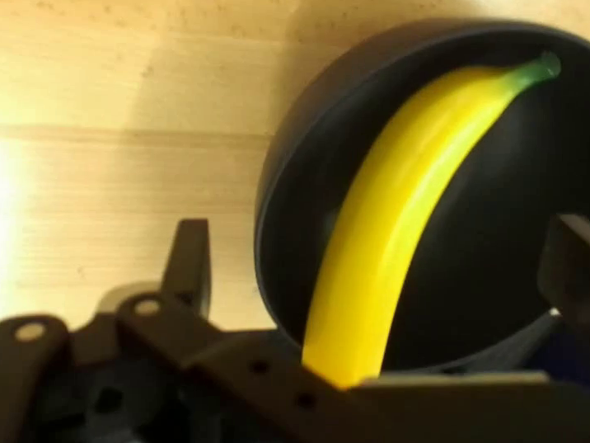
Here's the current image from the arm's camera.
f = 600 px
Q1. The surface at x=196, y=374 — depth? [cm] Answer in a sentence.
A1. Relative to the camera, the surface at x=196, y=374 sits at a depth of 9.3 cm.

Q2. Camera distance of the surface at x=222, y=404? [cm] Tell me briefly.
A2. The camera depth at the surface at x=222, y=404 is 9.0 cm.

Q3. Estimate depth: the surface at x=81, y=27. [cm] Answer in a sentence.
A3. The camera sees the surface at x=81, y=27 at a depth of 23.5 cm.

